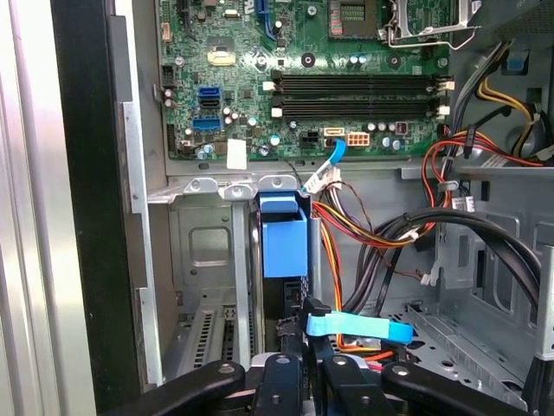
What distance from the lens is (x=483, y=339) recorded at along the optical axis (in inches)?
11.18

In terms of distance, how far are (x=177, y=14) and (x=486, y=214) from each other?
11.88 inches

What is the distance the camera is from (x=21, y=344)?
322 millimetres

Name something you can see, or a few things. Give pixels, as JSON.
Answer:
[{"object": "light blue flat cable", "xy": [359, 328]}]

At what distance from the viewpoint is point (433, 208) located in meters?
0.271

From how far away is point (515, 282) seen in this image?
244mm

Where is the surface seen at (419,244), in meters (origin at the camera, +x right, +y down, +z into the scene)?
(0.143, 0.033, 0.342)

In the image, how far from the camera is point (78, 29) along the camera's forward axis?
0.129m

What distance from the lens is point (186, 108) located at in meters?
0.293

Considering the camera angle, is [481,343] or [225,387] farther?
[481,343]

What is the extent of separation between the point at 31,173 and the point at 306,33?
27.5cm

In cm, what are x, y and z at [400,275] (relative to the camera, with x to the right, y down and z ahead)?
(12.6, 6.4, 35.0)

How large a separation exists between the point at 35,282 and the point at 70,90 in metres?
0.261

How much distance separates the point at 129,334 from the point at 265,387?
0.258 ft

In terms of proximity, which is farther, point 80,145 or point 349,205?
point 349,205

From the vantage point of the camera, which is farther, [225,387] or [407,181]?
[407,181]

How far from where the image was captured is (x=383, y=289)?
0.336 m

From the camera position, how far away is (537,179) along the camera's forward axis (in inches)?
8.75
